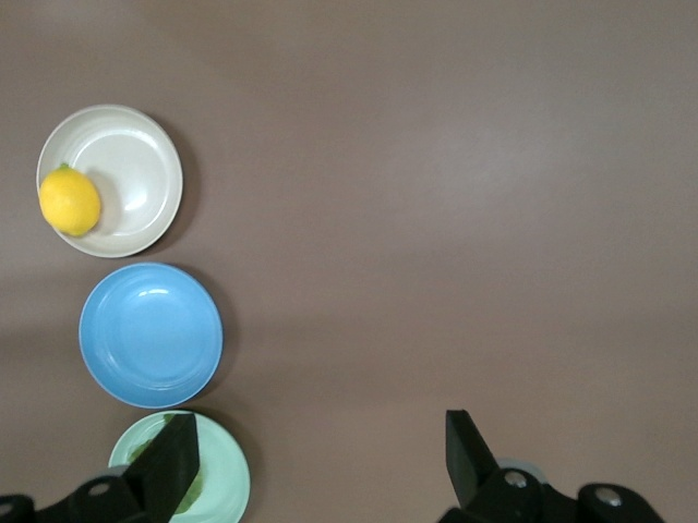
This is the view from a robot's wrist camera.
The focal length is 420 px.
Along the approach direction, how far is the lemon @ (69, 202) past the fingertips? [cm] approx. 31.9 cm
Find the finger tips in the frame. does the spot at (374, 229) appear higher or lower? higher
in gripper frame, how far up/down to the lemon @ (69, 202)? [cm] 9.2 cm up
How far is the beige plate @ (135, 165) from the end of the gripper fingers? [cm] approx. 44.8 cm
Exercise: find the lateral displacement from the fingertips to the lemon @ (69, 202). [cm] 30.1 cm to the left
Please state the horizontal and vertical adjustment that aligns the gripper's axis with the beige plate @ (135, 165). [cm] 24.1 cm to the left / 13.6 cm up
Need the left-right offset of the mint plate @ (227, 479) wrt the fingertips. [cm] 14.3 cm to the left
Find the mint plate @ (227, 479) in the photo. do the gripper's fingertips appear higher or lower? higher
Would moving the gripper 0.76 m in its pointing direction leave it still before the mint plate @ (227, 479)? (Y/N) N
